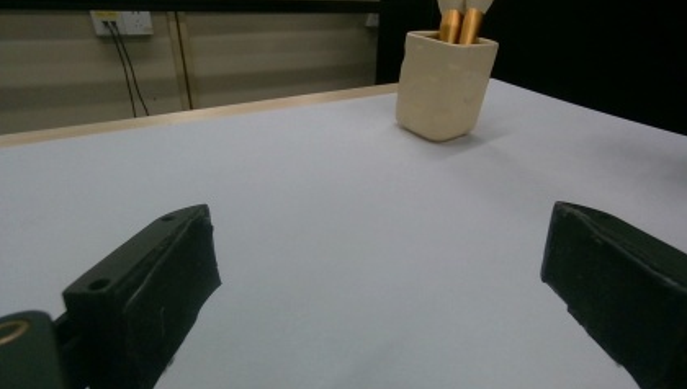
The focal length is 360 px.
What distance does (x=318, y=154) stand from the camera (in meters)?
0.366

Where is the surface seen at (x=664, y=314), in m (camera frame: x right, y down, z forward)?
(0.057, 0.021, 0.063)

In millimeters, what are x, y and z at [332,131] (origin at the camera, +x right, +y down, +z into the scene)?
(-13, -74, 417)

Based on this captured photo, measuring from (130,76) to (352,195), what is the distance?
1.289 metres

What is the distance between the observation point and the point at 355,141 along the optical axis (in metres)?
0.401

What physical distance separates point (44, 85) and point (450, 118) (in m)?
1.334

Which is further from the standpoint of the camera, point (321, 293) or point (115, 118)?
point (115, 118)

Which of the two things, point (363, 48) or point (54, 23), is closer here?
point (54, 23)

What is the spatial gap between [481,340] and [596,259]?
0.442 ft

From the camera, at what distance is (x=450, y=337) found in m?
0.193

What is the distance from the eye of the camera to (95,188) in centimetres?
28.5

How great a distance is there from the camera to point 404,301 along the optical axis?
212 millimetres

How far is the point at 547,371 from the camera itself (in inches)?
7.09

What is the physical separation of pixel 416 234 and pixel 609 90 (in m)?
0.747

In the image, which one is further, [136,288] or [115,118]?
[115,118]

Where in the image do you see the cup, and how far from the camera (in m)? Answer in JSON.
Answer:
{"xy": [445, 84], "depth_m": 0.370}

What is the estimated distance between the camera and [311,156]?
14.26 inches

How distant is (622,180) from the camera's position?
36.7 centimetres
